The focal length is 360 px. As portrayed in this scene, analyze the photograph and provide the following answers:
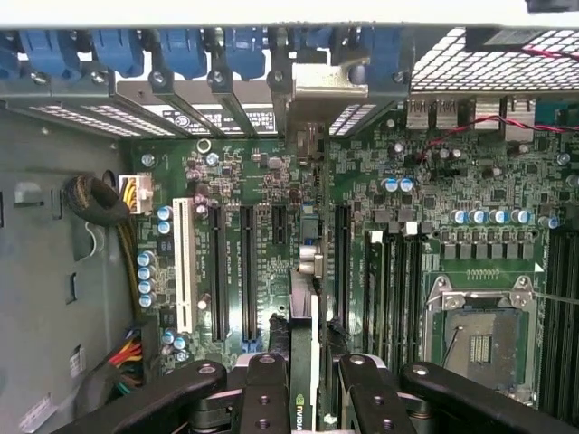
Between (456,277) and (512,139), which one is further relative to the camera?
(456,277)

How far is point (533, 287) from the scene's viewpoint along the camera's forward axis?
0.239m

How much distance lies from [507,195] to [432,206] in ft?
0.164

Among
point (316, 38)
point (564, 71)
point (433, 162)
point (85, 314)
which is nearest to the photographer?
point (316, 38)

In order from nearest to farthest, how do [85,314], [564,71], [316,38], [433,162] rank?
1. [316,38]
2. [564,71]
3. [85,314]
4. [433,162]

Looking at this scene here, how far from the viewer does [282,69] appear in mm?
121

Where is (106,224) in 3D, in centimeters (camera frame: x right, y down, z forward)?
(-9.2, 0.2, 17.9)

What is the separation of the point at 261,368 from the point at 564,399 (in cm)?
25.7

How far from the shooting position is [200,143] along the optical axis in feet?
0.751

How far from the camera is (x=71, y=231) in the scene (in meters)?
0.179

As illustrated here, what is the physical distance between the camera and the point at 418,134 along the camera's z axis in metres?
0.227

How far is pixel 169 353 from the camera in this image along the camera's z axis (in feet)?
0.756

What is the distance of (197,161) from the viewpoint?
0.755ft

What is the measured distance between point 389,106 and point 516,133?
0.357 feet

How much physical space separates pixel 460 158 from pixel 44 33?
0.223m

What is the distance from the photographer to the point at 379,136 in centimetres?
22.9

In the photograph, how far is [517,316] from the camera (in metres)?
0.237

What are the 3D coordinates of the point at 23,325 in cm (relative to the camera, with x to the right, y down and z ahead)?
(-11.0, 4.4, 14.6)

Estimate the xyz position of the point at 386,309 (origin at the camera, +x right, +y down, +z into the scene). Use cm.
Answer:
(6.5, 5.9, 23.7)

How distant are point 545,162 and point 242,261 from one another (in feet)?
0.689

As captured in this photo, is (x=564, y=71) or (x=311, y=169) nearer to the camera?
(x=564, y=71)

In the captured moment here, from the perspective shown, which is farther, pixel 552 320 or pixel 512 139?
pixel 552 320

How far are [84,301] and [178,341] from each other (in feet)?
0.224
